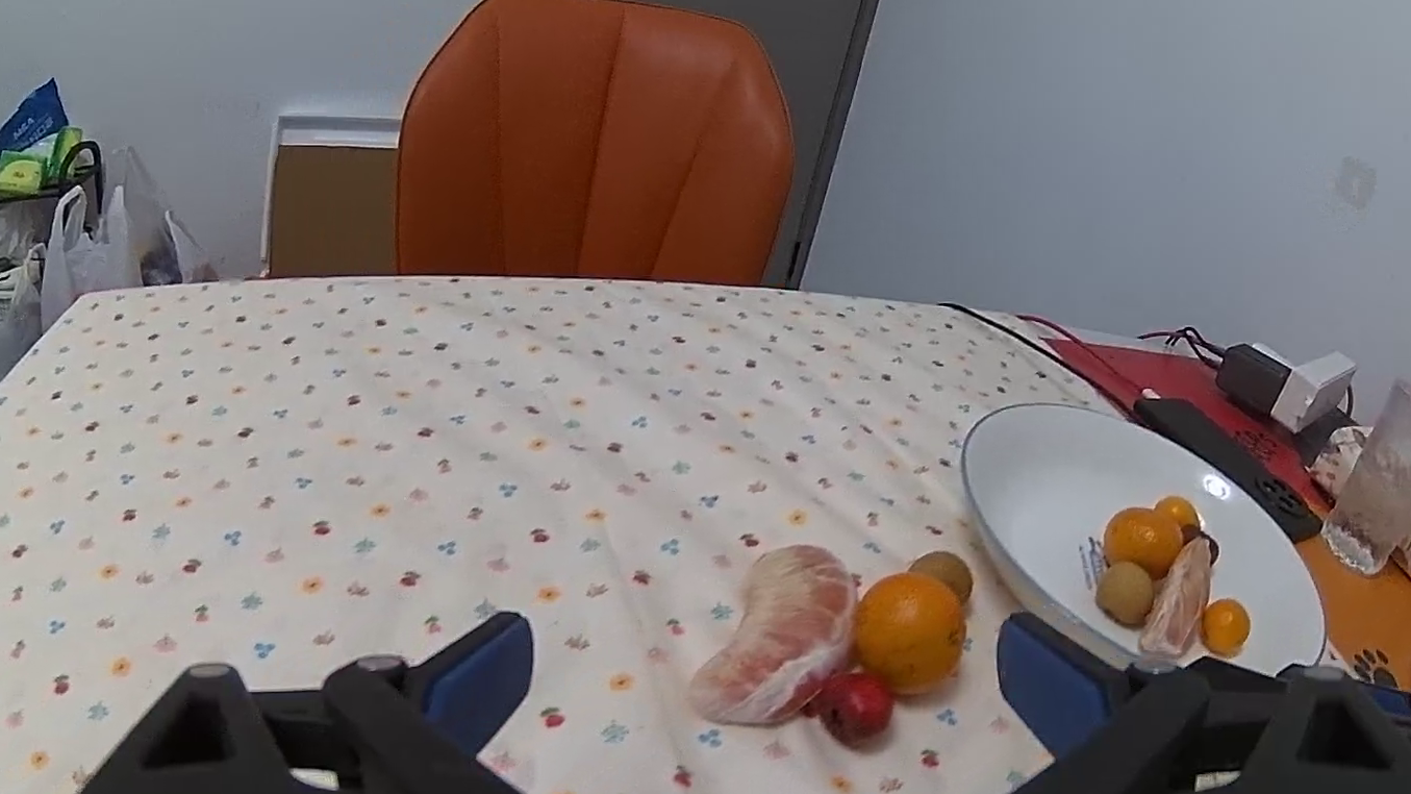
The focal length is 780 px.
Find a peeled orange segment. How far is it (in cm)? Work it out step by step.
Position in the image: (790, 642)
Edges: (740, 620), (837, 672)
Apparent size = √((837 - 740)² + (672 - 620)²) = 110 px
Actual size ≈ 3.9 cm
Depth = focal length · actual size / apparent size = 780 · 3.9 / 110 = 27.7 cm
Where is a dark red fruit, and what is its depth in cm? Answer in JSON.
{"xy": [855, 703], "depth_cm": 24.2}
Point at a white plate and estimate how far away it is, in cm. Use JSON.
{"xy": [1046, 472], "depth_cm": 39.8}
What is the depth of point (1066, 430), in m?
0.411
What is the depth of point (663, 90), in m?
0.900
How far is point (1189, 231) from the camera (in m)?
0.977
